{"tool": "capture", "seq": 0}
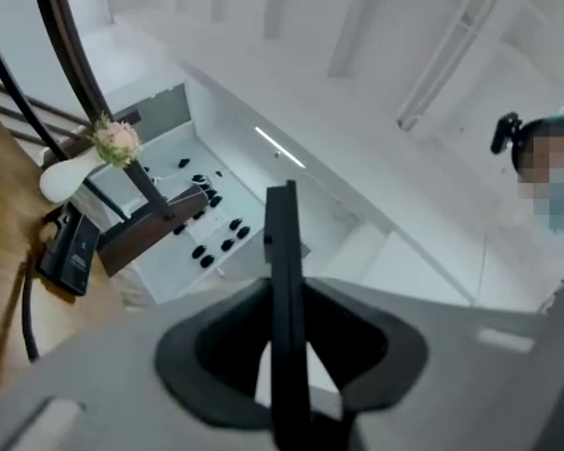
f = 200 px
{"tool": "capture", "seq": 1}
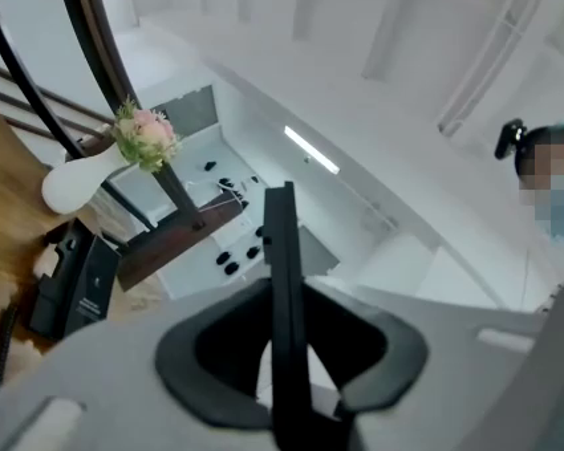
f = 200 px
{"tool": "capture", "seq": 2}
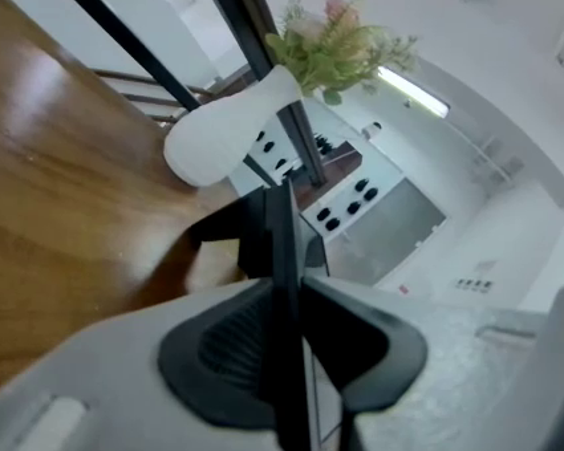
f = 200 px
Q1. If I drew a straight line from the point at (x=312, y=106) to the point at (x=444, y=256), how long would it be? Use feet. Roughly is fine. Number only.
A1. 12

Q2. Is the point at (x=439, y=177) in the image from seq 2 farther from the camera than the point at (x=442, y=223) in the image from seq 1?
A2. yes

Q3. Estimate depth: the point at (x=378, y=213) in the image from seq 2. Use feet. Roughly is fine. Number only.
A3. 10

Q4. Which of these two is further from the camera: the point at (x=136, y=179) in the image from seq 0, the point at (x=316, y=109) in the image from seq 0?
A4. point at (x=316, y=109) in the image from seq 0

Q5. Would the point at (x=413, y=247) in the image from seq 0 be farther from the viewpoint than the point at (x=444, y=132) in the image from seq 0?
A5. no

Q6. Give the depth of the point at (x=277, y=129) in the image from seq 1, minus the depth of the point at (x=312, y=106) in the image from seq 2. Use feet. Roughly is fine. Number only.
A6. 2

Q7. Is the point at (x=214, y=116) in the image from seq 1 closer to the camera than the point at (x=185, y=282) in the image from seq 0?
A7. no

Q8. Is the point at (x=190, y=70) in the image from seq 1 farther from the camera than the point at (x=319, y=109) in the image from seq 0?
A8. yes

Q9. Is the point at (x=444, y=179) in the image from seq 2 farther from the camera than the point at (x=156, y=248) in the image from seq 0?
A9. no

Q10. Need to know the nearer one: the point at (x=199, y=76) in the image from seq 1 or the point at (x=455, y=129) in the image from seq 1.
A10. point at (x=455, y=129) in the image from seq 1

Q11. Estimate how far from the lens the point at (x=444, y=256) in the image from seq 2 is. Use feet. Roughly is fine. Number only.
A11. 9

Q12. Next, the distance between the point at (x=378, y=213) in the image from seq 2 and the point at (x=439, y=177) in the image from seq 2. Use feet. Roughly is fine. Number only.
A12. 4

